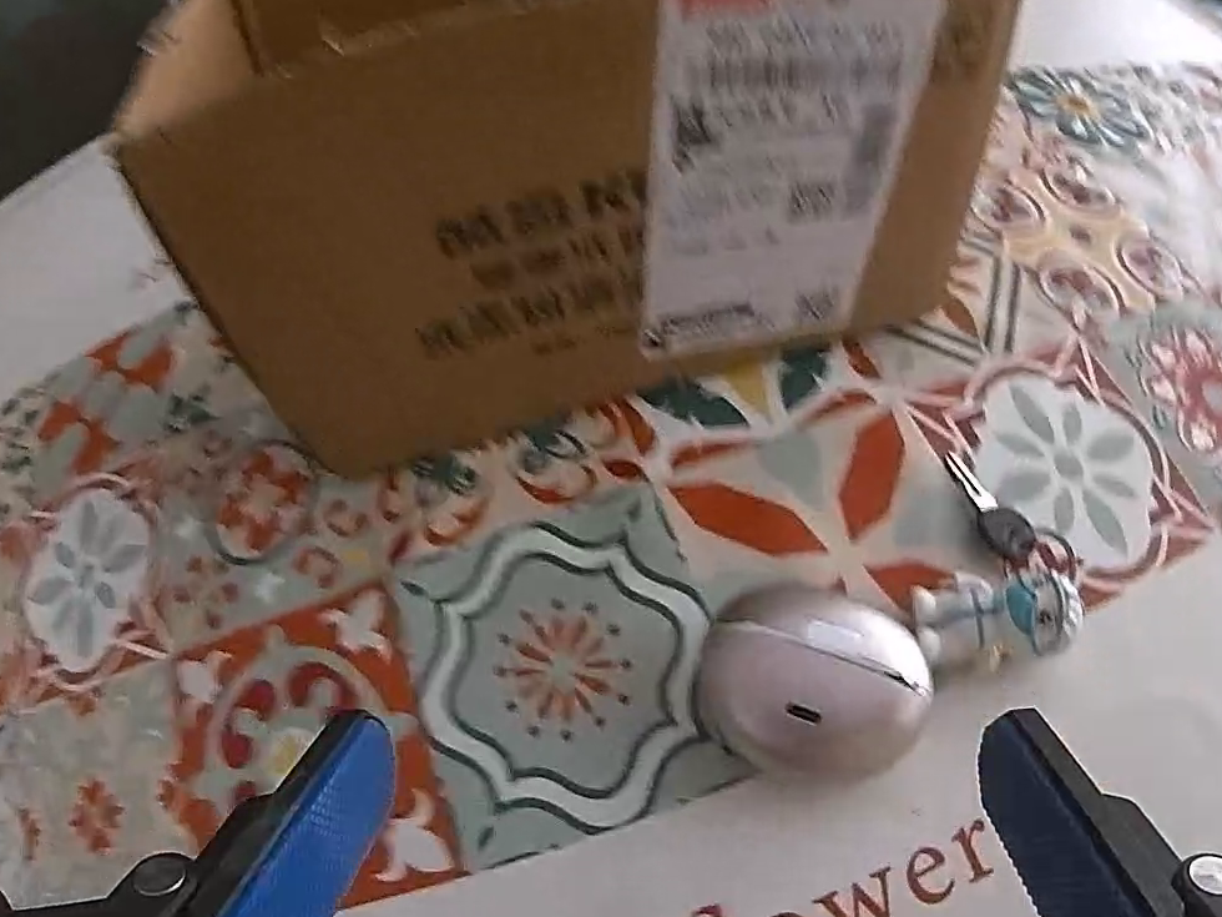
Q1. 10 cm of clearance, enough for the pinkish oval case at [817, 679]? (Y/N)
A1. Y

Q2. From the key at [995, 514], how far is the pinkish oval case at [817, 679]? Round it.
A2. Approximately 9 cm.

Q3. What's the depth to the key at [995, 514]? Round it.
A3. Around 23 cm.

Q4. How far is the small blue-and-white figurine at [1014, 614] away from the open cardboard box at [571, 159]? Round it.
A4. I get 17 cm.

